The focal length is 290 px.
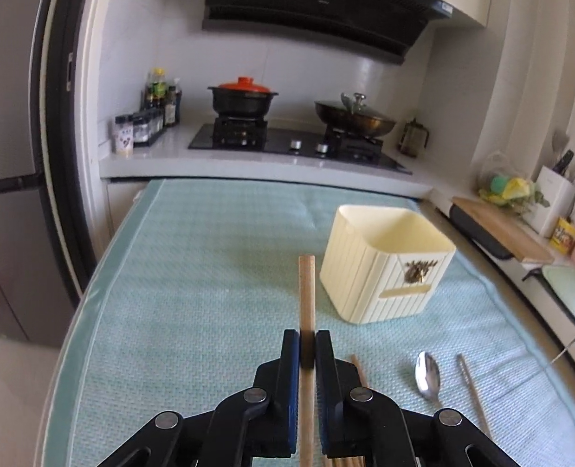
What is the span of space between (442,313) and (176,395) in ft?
1.398

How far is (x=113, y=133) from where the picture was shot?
0.704 metres

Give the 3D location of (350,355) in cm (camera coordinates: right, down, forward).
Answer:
(7.9, 15.4, 33.5)

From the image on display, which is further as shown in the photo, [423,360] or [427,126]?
[427,126]

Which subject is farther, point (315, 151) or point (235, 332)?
point (315, 151)

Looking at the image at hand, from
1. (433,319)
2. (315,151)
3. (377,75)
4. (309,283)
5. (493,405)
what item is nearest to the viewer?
(309,283)

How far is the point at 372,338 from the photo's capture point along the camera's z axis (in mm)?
361

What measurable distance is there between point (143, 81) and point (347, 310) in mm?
1089

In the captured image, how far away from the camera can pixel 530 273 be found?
1.543 feet

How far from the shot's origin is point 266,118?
1.238 metres

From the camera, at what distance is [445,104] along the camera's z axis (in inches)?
41.84

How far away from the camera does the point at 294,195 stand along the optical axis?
2.394 ft

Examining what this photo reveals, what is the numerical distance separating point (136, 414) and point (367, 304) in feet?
1.024

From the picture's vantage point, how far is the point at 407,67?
45.90 inches

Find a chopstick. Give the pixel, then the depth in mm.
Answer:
(306, 302), 136 mm

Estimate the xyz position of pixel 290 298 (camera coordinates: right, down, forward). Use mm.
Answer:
(4, 94, 407)

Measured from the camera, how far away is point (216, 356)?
0.307 meters

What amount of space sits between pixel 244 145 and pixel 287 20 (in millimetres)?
596
